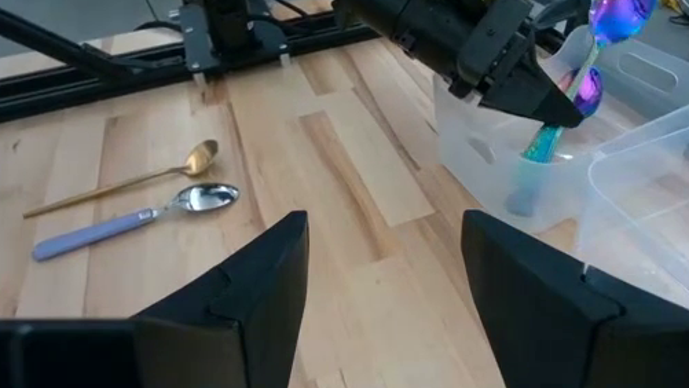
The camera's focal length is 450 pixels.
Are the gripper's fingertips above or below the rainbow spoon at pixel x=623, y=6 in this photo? below
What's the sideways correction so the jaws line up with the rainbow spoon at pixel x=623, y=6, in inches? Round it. 7 inches to the right
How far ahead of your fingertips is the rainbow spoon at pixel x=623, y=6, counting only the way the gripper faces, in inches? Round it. 9 inches
